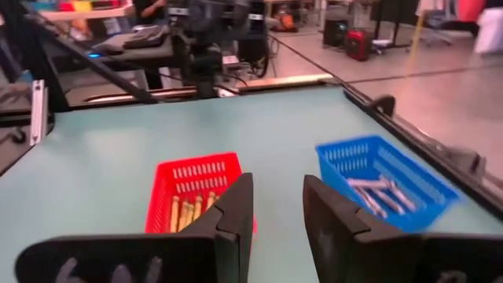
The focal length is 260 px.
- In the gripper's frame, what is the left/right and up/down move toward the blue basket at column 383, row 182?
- right by 184 mm, down by 136 mm
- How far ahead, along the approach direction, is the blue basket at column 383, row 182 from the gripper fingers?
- 244 mm
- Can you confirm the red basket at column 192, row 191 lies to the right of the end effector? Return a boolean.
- false
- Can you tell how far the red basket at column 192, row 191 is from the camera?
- 379 mm
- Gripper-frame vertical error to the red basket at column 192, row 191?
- down by 145 mm
